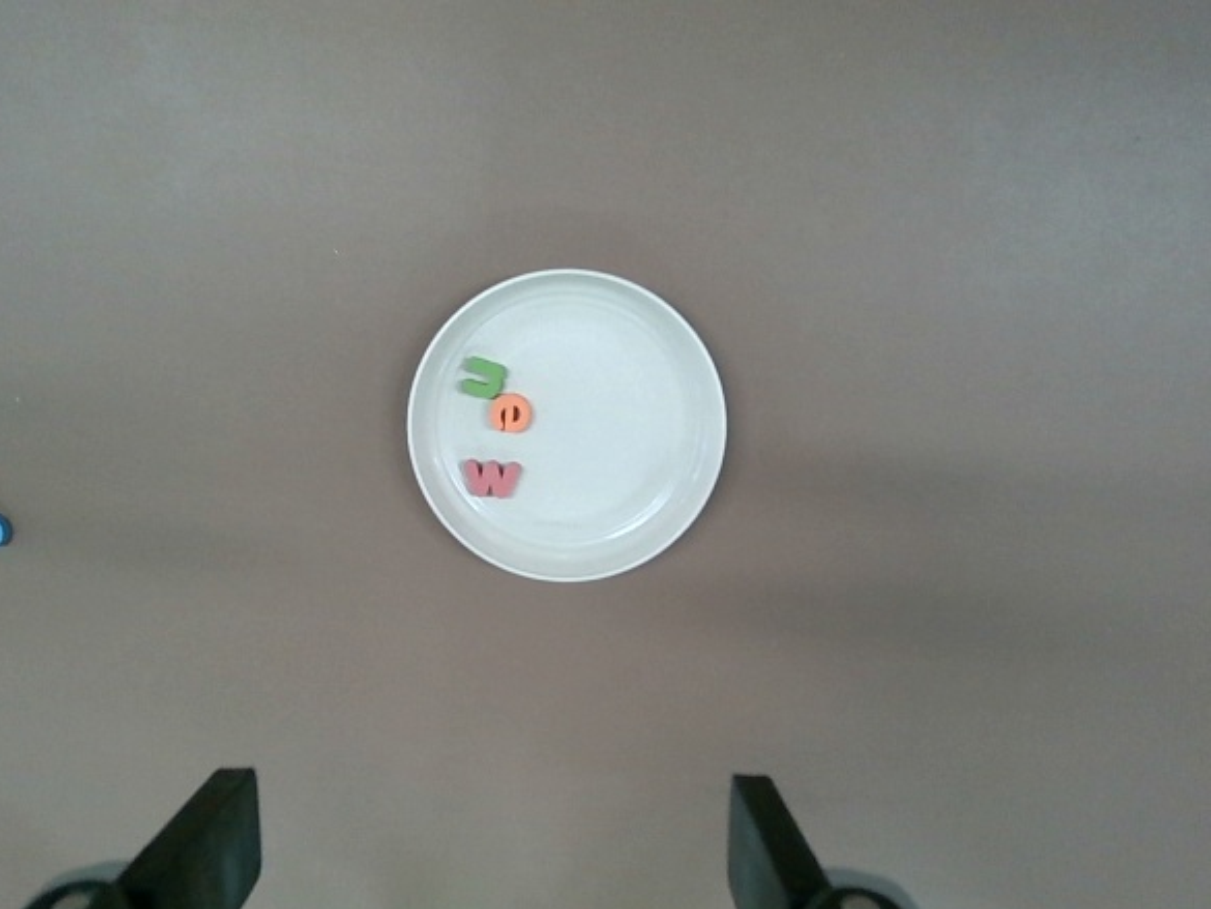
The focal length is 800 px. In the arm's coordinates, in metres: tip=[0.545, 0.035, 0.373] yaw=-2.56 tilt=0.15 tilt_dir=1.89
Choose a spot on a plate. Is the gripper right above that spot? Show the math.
Plate: at (619, 450)
Where the gripper would land: (553, 443)
Gap right in the image ≈ 0.044 m
Gap up in the image ≈ -0.005 m
Image right, in the arm's axes = (cos(yaw), sin(yaw)) = (cos(-2.56), sin(-2.56)) = (-0.836, -0.549)
Image up, in the arm's axes = (-sin(yaw), cos(yaw)) = (0.549, -0.836)
Move = gap right × image right + gap up × image up = 0.044 × (-0.836, -0.549) + (-0.005) × (0.549, -0.836) = (-0.040, -0.020) m
Goal = tip + move = (0.545, 0.035) + (-0.040, -0.020) = (0.505, 0.015) m
Distance to move = √((-0.040)² + (-0.020)²) = 0.045 m
Lined up (within 0.02 m)? 0.045 ≥ 0.02, so no
